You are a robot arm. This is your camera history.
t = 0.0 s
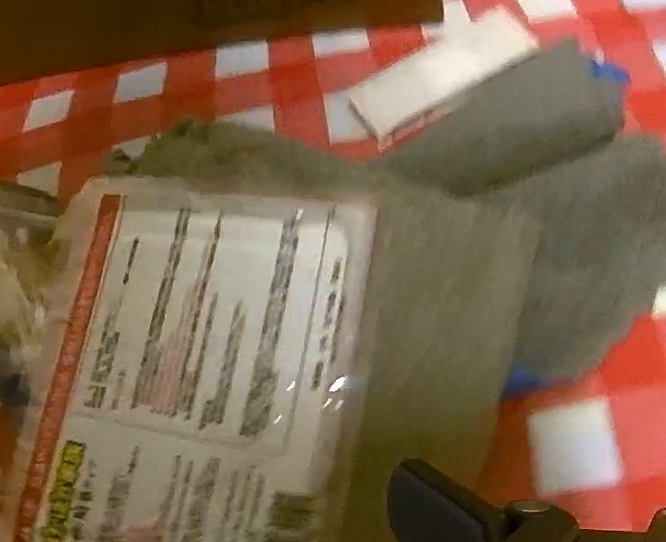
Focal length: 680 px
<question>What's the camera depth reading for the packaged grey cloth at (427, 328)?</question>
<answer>0.204 m</answer>
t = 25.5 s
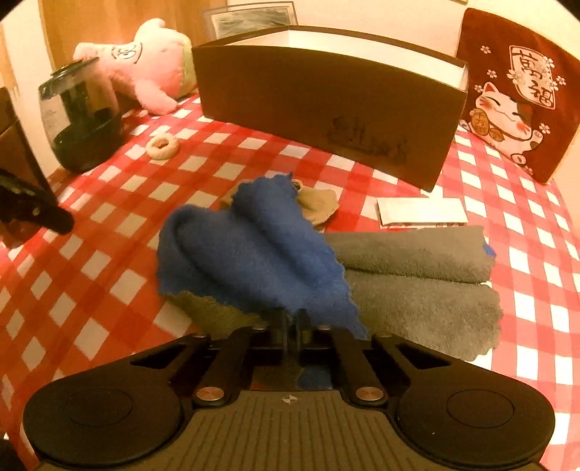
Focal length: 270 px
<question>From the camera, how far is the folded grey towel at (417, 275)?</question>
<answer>0.179 m</answer>
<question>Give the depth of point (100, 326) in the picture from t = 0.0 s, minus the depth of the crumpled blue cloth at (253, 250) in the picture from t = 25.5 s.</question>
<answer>0.045 m</answer>
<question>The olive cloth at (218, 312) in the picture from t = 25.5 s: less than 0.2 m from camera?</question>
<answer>Yes</answer>
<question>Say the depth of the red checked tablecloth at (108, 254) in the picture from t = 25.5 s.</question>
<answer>0.211 m</answer>
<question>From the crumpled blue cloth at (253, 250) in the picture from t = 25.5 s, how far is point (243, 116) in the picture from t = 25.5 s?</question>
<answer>0.236 m</answer>
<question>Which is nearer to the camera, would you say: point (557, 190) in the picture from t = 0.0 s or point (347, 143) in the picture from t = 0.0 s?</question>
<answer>Point (557, 190) in the picture from t = 0.0 s</answer>
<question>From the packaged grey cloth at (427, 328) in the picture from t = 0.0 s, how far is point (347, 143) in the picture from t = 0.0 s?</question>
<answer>0.116 m</answer>
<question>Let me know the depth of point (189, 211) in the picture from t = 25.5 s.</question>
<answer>0.196 m</answer>
